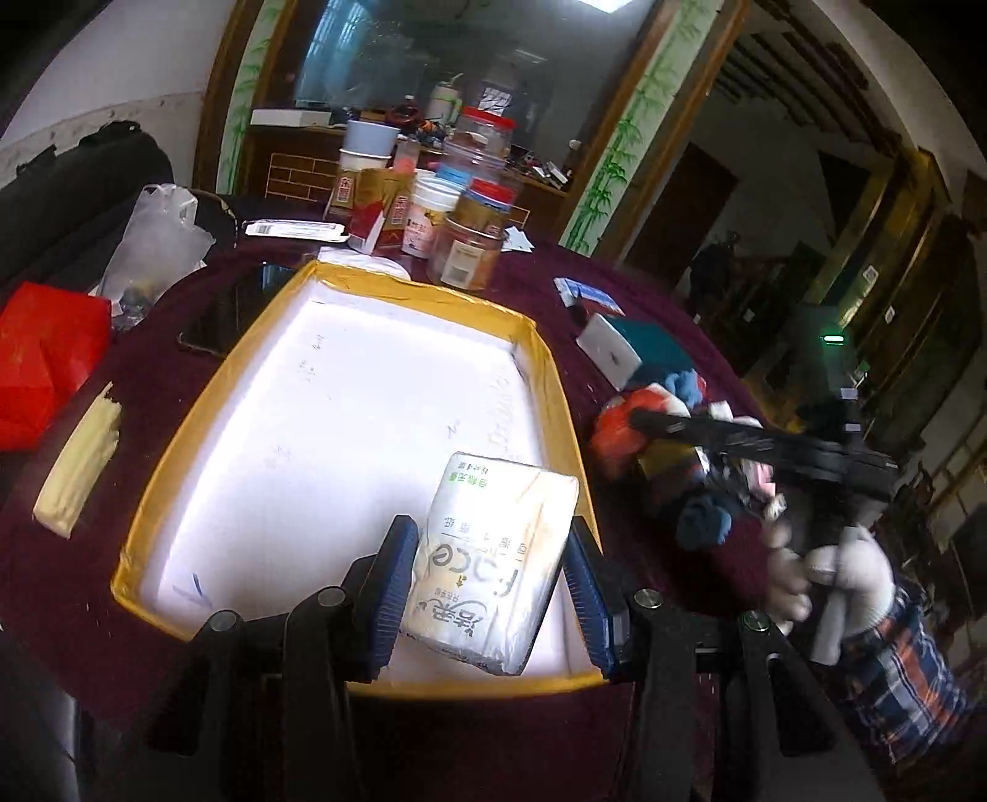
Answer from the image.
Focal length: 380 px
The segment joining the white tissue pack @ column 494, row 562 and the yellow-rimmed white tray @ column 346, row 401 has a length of 19.2cm.
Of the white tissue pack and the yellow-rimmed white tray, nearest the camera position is the white tissue pack.
